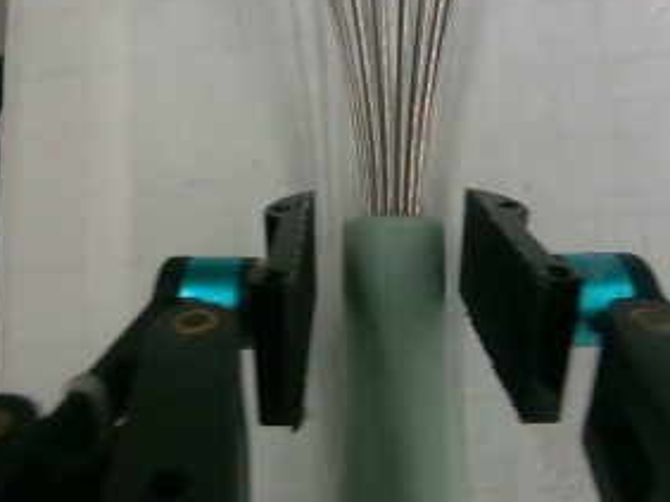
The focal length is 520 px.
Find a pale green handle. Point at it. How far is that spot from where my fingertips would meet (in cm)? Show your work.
Where the fingertips would meet: pixel (377, 246), depth ≈ 11.2 cm
Pale green handle: pixel (393, 334), depth ≈ 8.6 cm
Forward = object depth - fingertip depth = 8.6 - 11.2 = -2.6 cm
Right of the fingertips ≈ 0.1 cm
Down from the fingertips ≈ 1.3 cm
Distance = sqrt(forward^2 + right^2 + down^2) = sqrt((-2.6)^2 + 0.1^2 + 1.3^2) = 2.9 cm
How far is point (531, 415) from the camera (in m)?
0.074
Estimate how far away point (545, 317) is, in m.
0.067
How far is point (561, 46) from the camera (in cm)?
13.5
